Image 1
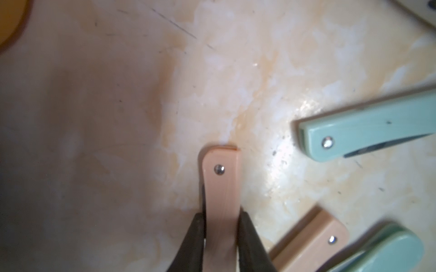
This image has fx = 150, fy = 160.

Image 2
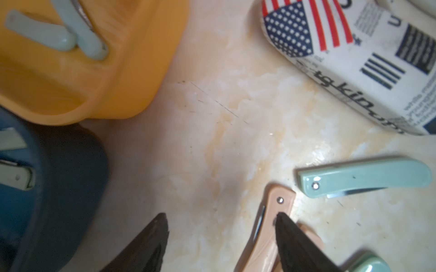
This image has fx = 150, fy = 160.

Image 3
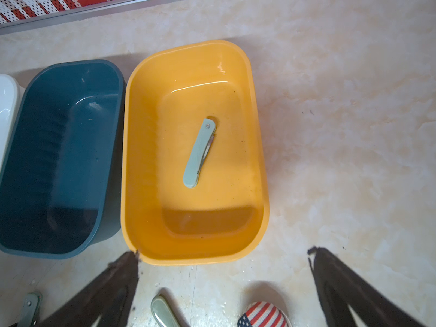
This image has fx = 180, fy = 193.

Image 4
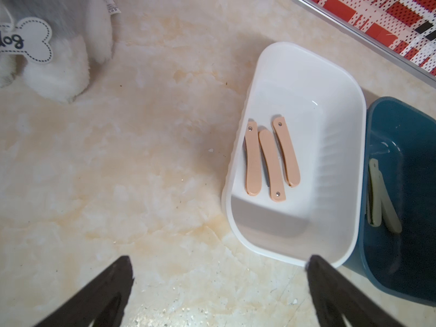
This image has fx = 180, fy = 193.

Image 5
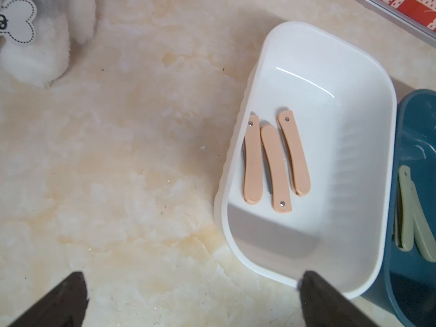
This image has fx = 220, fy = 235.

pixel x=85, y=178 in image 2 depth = 12.9 centimetres
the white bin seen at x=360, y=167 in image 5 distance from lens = 28.1 centimetres
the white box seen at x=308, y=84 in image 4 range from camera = 28.2 centimetres
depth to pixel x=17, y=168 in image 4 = 20.0 centimetres
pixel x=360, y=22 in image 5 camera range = 37.6 centimetres
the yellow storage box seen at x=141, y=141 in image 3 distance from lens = 25.9 centimetres
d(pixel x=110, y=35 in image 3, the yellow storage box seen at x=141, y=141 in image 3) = 25.9 centimetres
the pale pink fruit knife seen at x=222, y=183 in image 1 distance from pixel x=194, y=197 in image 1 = 2.4 centimetres
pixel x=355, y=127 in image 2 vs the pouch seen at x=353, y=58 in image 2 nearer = the pouch seen at x=353, y=58 in image 2
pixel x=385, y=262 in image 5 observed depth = 22.9 centimetres
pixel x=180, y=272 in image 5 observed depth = 23.4 centimetres
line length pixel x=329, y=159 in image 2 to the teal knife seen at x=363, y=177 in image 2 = 2.6 centimetres
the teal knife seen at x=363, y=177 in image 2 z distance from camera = 12.5 centimetres
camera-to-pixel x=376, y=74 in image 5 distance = 27.5 centimetres
